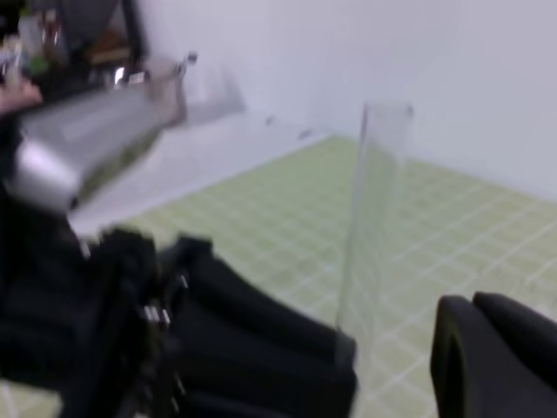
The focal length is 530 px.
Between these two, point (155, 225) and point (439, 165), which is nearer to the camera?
point (155, 225)

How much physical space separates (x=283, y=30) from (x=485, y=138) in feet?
1.64

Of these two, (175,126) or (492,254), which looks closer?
(492,254)

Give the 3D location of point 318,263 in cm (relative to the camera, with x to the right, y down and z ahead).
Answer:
(6.6, 5.2, 70.0)

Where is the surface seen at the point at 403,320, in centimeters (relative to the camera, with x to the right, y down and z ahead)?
(14.9, 10.6, 58.8)

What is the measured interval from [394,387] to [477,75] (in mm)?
524

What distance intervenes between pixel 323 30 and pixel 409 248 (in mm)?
521

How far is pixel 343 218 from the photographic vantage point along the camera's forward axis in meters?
0.80

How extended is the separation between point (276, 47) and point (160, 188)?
0.43 metres

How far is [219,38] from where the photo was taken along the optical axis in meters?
1.32

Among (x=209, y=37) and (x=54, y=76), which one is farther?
(x=54, y=76)

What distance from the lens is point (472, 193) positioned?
2.720ft

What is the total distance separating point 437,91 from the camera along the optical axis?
87.4cm

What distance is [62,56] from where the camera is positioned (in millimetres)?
1791

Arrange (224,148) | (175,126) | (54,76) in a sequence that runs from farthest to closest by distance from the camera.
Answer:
(54,76) > (175,126) > (224,148)

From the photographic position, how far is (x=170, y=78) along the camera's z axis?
1.25 meters

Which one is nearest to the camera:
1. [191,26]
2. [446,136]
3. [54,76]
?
[446,136]

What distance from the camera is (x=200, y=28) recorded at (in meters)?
1.37

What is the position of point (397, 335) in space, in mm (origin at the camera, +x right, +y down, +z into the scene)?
(137, 119, 566)

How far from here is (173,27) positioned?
4.868ft

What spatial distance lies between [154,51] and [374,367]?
53.69 inches

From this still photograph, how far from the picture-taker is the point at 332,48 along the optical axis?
3.359 feet

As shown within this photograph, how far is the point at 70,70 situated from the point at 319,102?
40.97 inches
